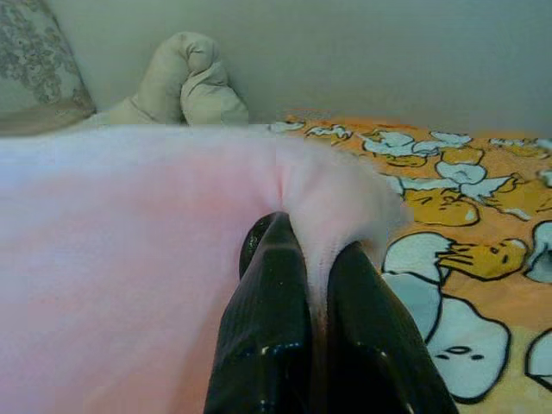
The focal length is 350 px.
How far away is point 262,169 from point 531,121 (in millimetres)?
1082

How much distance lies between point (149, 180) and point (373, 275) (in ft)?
0.277

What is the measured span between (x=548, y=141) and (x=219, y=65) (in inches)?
35.83

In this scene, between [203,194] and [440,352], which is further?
[440,352]

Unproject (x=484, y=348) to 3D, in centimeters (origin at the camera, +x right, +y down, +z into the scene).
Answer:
(21.0, 14.5, 35.0)

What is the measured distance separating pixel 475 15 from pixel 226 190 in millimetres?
1012

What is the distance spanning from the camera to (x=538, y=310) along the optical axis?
0.381 metres

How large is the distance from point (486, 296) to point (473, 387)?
0.123 metres

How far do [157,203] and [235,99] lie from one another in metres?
0.996

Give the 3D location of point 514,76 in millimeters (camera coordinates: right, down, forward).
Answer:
(610, -325, 885)

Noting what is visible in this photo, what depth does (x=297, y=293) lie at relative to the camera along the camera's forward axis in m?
0.060

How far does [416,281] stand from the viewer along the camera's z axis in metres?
0.415

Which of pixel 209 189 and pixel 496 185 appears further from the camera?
pixel 496 185

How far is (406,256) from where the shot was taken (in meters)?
0.462

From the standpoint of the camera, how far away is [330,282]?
6.7 cm

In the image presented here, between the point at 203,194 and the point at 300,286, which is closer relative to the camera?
the point at 300,286

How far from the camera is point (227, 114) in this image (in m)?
1.016

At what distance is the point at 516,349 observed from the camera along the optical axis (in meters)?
0.342

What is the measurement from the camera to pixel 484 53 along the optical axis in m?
0.881

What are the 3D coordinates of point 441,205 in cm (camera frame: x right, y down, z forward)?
(28.4, 0.3, 59.7)

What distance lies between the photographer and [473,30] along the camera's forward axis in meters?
0.868

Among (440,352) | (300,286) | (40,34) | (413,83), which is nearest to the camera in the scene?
(300,286)

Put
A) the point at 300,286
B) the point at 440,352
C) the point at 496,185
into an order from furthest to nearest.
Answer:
the point at 496,185, the point at 440,352, the point at 300,286
